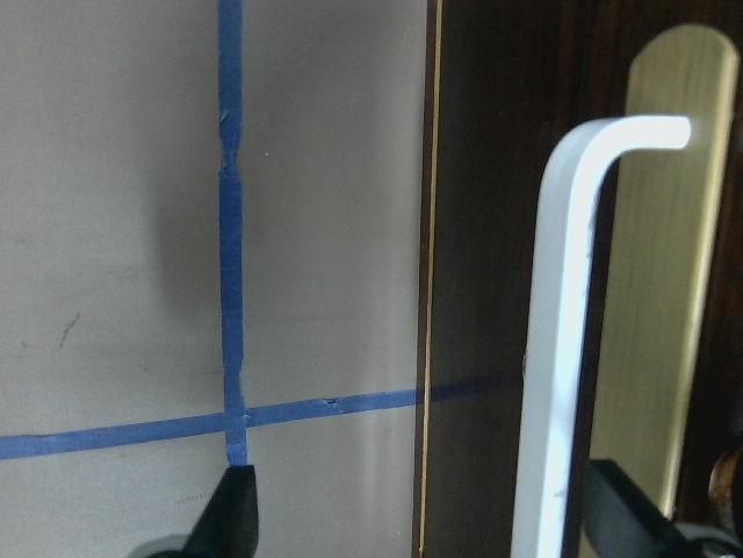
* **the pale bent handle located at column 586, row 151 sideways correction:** right by 0.04 m
